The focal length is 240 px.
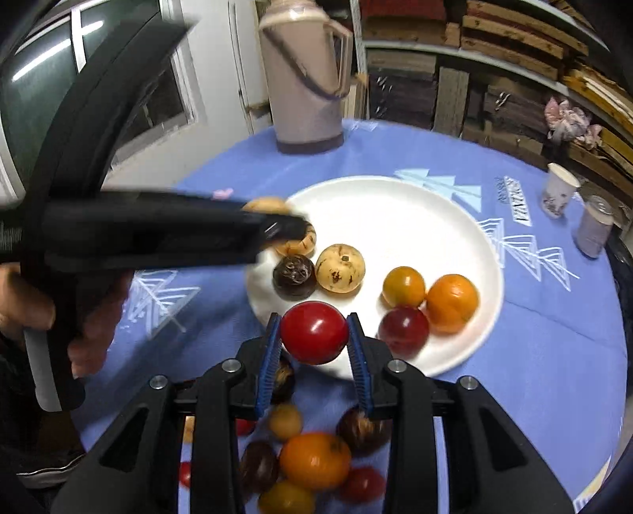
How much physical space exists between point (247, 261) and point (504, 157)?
65.4 centimetres

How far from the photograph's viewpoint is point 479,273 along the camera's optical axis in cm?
20.5

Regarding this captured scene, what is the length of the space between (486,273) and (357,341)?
0.18m

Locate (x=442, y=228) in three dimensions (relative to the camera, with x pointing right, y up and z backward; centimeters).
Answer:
(15.6, 3.9, -26.2)

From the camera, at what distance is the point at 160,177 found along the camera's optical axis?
1101mm

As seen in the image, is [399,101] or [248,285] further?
[399,101]

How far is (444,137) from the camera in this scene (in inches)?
19.65

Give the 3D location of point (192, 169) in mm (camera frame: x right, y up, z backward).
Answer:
(-711, 540, -1245)

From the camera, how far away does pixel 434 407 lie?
0.06 m

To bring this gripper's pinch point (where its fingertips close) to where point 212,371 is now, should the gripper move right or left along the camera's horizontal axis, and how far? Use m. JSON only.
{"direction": "left", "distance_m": 0.035}

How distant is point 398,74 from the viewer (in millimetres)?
968

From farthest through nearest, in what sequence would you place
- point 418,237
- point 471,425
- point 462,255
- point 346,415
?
point 418,237 → point 462,255 → point 346,415 → point 471,425

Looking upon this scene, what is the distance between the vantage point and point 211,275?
10.67 inches

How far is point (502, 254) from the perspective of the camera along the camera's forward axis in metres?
0.24

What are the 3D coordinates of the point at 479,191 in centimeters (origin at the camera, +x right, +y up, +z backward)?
(28.4, 11.7, -33.1)

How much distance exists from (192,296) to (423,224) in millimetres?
287

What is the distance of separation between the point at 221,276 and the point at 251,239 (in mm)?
203

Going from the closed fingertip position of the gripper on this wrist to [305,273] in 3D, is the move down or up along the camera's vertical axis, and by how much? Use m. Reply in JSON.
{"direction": "up", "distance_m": 0.025}

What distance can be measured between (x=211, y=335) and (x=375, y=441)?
174mm

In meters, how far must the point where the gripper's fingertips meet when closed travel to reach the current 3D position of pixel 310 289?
0.09

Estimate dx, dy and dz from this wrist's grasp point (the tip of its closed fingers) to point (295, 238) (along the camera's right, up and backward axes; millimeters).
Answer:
(-12, 50, -22)

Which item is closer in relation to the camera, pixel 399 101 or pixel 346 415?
pixel 346 415

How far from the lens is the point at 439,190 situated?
34.1cm

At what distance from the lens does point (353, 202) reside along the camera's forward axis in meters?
0.31

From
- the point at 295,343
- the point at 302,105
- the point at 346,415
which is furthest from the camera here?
the point at 302,105

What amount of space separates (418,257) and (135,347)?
1.089 feet

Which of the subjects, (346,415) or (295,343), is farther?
(346,415)
